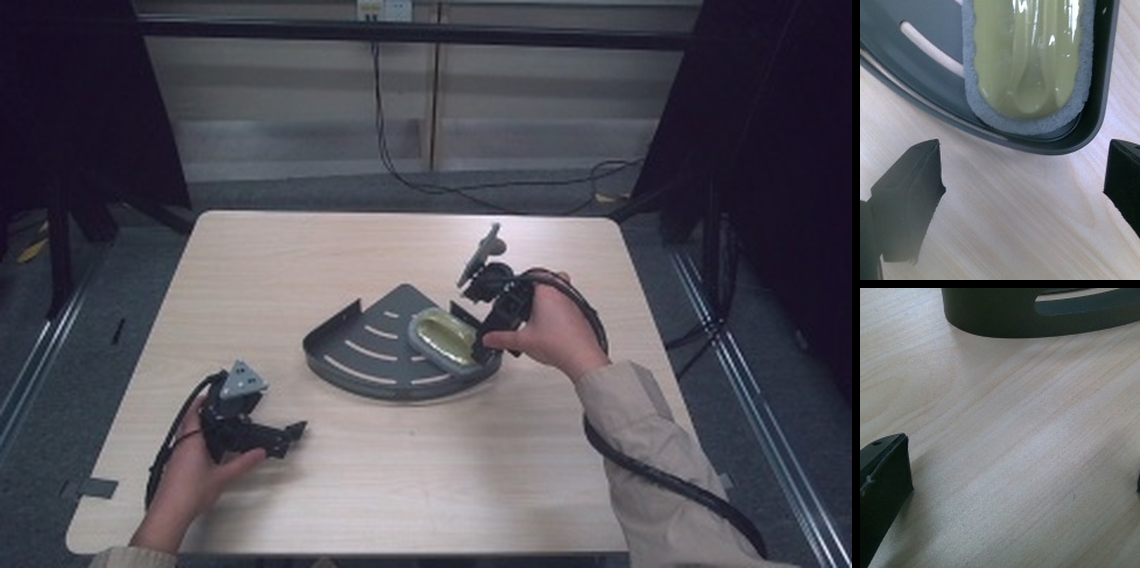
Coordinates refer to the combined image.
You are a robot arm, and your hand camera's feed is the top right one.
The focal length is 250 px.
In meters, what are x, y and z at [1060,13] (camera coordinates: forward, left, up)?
(0.142, -0.034, 0.071)

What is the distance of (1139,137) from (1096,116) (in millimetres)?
64

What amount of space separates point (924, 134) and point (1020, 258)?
0.123 meters

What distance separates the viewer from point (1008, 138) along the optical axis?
0.163 meters

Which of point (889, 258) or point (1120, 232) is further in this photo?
point (1120, 232)

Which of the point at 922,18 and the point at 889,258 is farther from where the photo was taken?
the point at 922,18

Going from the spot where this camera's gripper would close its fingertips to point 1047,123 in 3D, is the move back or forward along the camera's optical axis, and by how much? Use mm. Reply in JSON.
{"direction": "forward", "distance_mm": 47}

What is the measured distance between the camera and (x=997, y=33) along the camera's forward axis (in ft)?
0.466

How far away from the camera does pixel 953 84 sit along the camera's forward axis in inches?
7.13

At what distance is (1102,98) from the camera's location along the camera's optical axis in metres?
0.143

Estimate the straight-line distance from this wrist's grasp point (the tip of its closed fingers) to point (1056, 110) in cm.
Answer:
4.9

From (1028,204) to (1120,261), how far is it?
0.090m

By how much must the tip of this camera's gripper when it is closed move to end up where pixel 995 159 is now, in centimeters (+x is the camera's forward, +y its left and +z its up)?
(7.8, 1.2, -0.8)

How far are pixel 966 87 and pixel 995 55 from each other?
2.8 cm

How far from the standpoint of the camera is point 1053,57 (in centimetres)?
14.2

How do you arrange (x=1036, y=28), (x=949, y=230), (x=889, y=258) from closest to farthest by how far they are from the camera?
1. (x=889, y=258)
2. (x=1036, y=28)
3. (x=949, y=230)

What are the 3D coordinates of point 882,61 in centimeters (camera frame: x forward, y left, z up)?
(17.7, 8.2, 5.5)

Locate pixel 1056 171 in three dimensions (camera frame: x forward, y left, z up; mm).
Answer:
(192, -43, -23)

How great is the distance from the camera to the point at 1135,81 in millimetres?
181

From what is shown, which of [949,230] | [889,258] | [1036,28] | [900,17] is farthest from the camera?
[949,230]

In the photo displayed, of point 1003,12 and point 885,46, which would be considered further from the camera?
point 885,46

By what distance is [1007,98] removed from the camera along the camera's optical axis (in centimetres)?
14.3

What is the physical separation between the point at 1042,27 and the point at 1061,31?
0.49 inches

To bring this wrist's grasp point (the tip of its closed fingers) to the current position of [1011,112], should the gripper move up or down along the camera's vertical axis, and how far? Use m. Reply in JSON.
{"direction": "up", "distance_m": 0.022}

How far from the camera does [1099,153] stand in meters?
0.190

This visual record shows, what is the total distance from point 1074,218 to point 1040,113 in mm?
100

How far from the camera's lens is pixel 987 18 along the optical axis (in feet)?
0.471
